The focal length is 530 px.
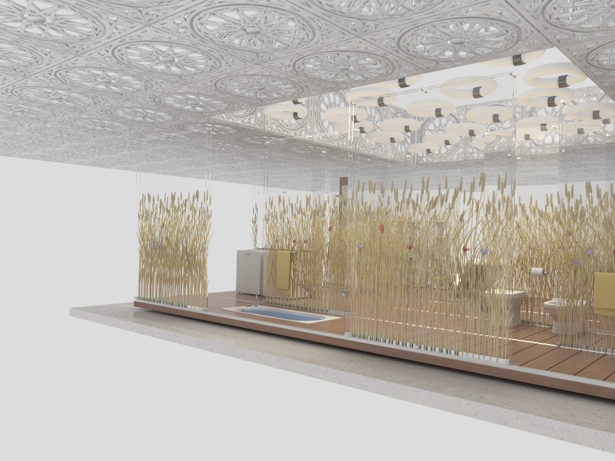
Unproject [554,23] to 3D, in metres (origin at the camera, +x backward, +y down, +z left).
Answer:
(-4.11, -1.60, -1.90)

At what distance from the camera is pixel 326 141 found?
771 cm

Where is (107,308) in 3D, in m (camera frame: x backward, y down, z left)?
(-8.68, 1.28, 3.25)

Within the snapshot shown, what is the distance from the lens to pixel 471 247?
4938mm

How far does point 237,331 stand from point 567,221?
13.6 ft

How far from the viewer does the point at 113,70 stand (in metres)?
5.58

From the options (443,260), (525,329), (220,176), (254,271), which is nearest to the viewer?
(443,260)

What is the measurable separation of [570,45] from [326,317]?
14.1 ft

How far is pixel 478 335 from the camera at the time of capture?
16.0ft

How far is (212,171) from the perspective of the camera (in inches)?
574

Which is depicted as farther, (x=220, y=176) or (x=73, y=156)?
(x=220, y=176)

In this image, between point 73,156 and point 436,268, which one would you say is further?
point 73,156

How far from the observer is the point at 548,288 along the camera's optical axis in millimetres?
6855

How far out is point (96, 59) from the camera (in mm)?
5231

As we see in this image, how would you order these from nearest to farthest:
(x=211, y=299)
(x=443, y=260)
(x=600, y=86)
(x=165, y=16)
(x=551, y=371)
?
(x=165, y=16)
(x=551, y=371)
(x=443, y=260)
(x=600, y=86)
(x=211, y=299)

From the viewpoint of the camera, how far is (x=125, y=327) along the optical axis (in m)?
7.58

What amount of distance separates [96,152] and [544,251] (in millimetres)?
9083

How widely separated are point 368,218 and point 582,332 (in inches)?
97.3

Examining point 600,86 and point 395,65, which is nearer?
point 395,65

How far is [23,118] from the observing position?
813cm

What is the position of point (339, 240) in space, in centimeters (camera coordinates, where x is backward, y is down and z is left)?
(-752, 14, -45)

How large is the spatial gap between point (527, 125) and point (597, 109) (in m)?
3.83

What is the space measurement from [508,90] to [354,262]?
7.58 ft
